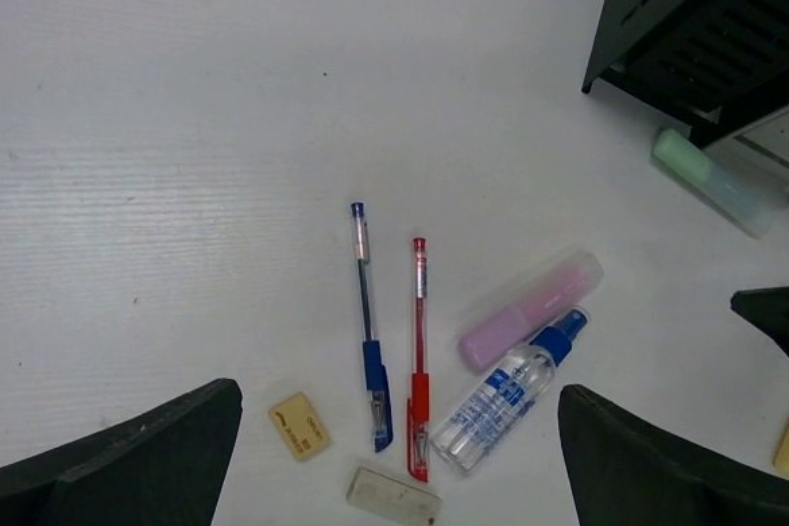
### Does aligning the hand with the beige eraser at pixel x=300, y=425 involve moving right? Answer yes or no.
No.

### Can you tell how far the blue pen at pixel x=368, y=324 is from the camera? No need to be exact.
312mm.

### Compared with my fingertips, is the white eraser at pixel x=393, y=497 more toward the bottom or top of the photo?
Bottom.

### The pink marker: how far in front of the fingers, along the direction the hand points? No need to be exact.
141mm.

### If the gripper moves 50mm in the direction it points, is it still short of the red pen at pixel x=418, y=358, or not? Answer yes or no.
Yes.

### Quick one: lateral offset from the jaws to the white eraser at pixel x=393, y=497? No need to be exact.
8mm left.

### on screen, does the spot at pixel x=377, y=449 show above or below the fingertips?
Below.

